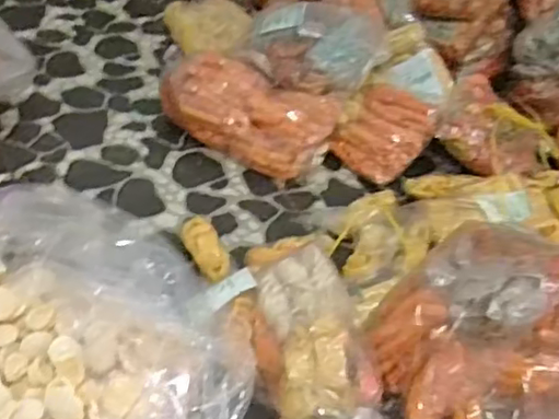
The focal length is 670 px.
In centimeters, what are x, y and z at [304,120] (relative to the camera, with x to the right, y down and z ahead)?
(4.0, -14.3, 109.1)

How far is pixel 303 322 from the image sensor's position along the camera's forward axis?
802mm

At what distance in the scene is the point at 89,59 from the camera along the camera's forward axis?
1.257m

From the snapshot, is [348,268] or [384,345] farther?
[348,268]

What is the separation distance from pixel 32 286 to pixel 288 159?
0.512m

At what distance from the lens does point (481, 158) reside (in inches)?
42.73

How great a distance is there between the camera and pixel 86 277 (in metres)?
0.723

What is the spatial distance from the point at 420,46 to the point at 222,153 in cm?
38.5

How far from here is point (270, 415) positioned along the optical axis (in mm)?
790

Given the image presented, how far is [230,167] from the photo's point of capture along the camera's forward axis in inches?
42.91

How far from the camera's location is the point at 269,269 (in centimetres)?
86.6

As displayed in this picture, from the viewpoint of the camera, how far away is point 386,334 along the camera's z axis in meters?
0.805

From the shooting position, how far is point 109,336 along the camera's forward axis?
668mm

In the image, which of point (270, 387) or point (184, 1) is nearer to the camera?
point (270, 387)

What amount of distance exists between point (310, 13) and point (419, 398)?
680mm

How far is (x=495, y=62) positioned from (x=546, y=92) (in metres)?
0.109

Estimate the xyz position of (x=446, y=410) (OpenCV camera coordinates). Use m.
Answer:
(0.189, 0.228, 0.764)

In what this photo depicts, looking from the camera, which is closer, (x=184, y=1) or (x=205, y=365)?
(x=205, y=365)

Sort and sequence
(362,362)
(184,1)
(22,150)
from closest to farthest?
(362,362), (22,150), (184,1)

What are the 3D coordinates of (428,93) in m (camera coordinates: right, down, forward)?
(0.250, -0.195, 1.158)

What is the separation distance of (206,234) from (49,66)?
1.696ft

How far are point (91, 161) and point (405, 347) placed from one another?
0.573 meters

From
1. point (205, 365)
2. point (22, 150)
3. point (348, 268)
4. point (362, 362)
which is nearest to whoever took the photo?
point (205, 365)
